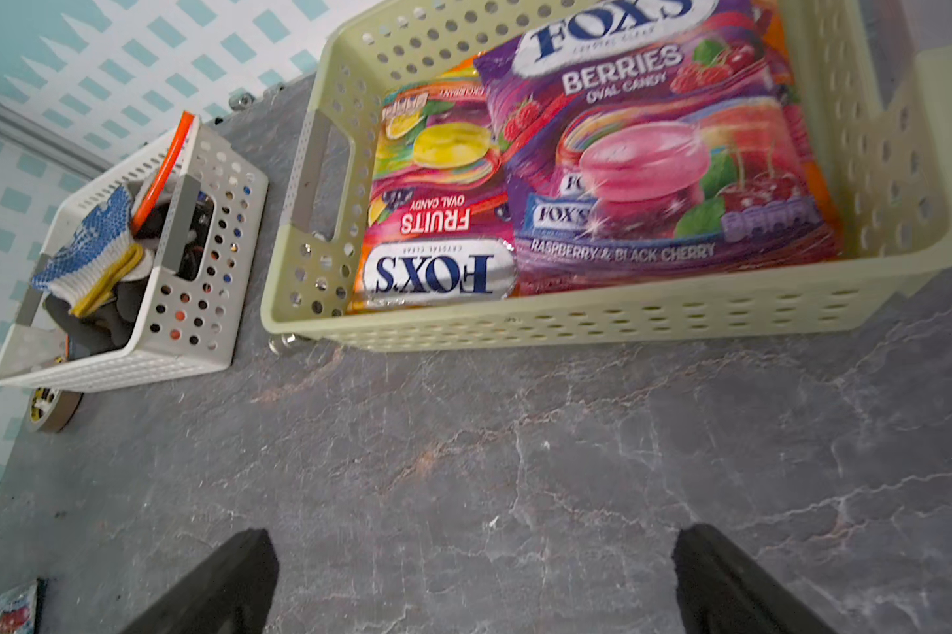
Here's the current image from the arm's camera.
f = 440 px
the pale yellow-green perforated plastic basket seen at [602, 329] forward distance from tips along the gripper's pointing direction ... 4.9 in
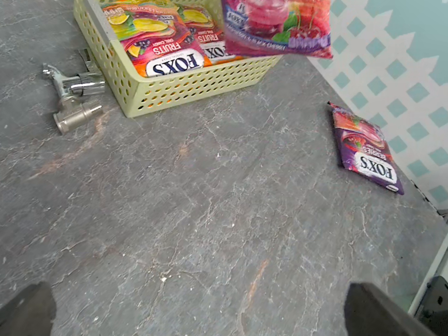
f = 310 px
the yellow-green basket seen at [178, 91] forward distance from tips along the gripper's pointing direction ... 13.1 in
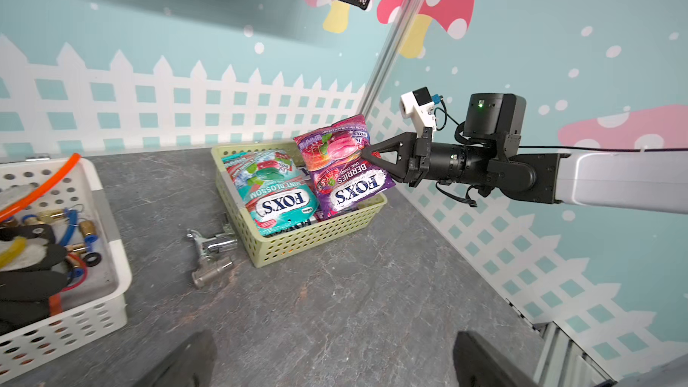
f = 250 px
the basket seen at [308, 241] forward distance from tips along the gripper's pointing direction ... 12.1 in
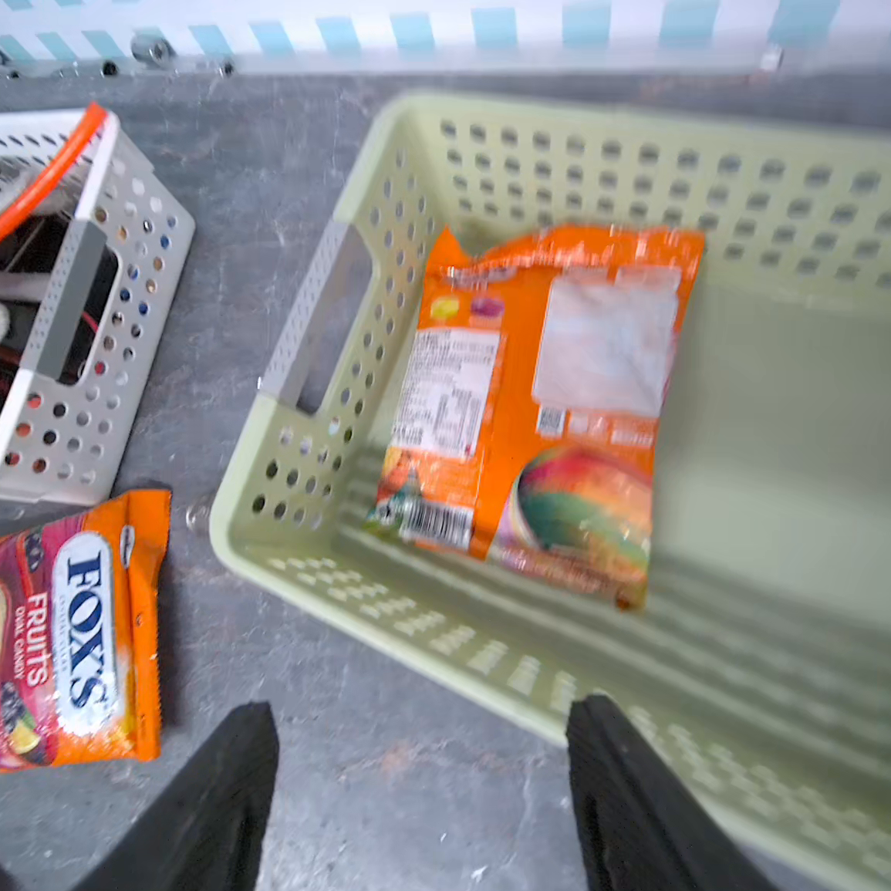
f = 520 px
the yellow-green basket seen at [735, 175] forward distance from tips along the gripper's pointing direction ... 6.7 in
